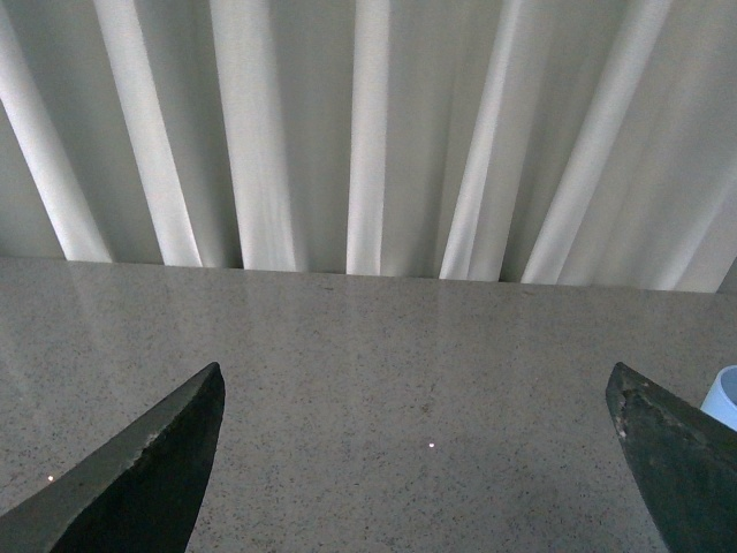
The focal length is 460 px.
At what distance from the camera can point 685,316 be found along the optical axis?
60.8 cm

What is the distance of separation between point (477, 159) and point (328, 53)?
216 mm

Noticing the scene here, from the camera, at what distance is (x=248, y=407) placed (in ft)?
1.49

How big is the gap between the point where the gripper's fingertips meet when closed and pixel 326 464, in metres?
0.33

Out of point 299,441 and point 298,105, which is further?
point 298,105

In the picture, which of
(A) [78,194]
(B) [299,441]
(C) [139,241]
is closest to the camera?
(B) [299,441]

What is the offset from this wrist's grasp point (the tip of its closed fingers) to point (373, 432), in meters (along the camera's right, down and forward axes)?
(-0.003, 0.119, 0.330)

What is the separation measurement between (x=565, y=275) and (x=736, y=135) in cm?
25.7

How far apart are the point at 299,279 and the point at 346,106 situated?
24.5cm

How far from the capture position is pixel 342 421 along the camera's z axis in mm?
443

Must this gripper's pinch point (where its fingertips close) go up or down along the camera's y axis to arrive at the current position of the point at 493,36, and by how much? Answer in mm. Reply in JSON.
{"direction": "up", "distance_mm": 287}

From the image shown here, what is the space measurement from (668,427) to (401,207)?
55.4 cm

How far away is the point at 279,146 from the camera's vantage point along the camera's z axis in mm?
565

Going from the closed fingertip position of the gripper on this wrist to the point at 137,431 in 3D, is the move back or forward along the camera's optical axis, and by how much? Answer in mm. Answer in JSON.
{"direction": "back", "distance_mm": 26}

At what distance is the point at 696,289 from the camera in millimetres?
664

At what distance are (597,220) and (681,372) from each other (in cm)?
21.6

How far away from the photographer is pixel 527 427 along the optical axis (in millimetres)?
439

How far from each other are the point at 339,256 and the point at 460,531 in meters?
0.43

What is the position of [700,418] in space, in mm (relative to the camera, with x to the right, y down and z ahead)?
(59, 24, 80)

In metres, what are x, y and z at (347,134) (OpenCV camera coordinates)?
(-0.026, -0.189, 0.582)

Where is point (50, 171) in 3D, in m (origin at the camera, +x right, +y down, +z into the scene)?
(-0.419, -0.148, 0.600)

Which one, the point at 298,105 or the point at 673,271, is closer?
the point at 298,105

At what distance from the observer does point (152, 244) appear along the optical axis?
0.70m

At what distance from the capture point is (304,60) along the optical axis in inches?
21.01

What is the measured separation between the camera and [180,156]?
57.4cm

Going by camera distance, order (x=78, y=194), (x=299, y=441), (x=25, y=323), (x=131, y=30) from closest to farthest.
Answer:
(x=299, y=441)
(x=131, y=30)
(x=25, y=323)
(x=78, y=194)
